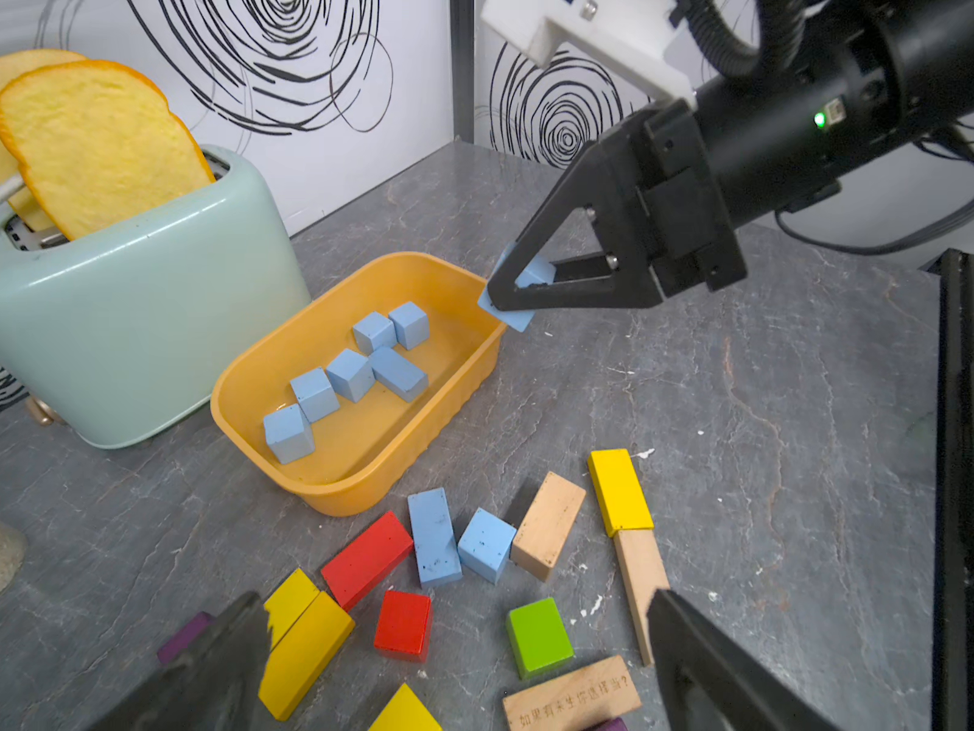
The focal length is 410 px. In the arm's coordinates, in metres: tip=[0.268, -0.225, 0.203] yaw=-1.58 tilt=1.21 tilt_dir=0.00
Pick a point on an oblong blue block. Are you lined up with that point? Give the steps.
Oblong blue block: at (434, 538)
Spot straight below the gripper: (466, 701)
Offset right in the picture ≈ -0.021 m
Offset up in the picture ≈ 0.086 m
Picture right, in the arm's axes = (cos(yaw), sin(yaw)) = (cos(-1.58), sin(-1.58)) = (-0.009, -1.000)
Picture up, in the arm's axes = (-sin(yaw), cos(yaw)) = (1.000, -0.009)
Move = offset right × picture right + offset up × picture up = -0.021 × (-0.009, -1.000) + 0.086 × (1.000, -0.009) = (0.086, 0.020) m
Target = tip + move = (0.268, -0.225) + (0.086, 0.020) = (0.354, -0.205) m
Length of the move = √(0.086² + 0.020²) = 0.088 m
Lined up (within 0.02 m)? 0.088 ≥ 0.02, so no
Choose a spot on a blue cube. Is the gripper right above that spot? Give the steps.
Blue cube: at (485, 545)
Spot straight below the gripper: (466, 701)
Offset right in the picture ≈ 0.014 m
Offset up in the picture ≈ 0.075 m
Picture right, in the arm's axes = (cos(yaw), sin(yaw)) = (cos(-1.58), sin(-1.58)) = (-0.009, -1.000)
Picture up, in the arm's axes = (-sin(yaw), cos(yaw)) = (1.000, -0.009)
Move = offset right × picture right + offset up × picture up = 0.014 × (-0.009, -1.000) + 0.075 × (1.000, -0.009) = (0.075, -0.015) m
Target = tip + move = (0.268, -0.225) + (0.075, -0.015) = (0.343, -0.240) m
Length of the move = √(0.075² + (-0.015)²) = 0.076 m
Lined up (within 0.02 m)? 0.076 ≥ 0.02, so no
